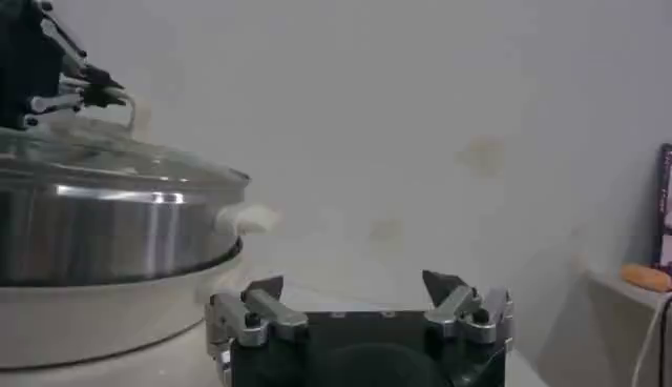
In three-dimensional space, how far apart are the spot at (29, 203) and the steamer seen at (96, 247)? Approximately 1.7 inches
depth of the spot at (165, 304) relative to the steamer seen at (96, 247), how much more Approximately 1.7 inches
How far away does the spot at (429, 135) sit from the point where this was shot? Approximately 25.0 inches
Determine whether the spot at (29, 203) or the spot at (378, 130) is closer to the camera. The spot at (29, 203)
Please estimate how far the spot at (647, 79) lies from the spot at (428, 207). Approximately 18.0 inches
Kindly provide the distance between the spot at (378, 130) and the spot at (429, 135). Approximately 3.8 inches
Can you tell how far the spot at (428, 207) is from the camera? Approximately 25.5 inches
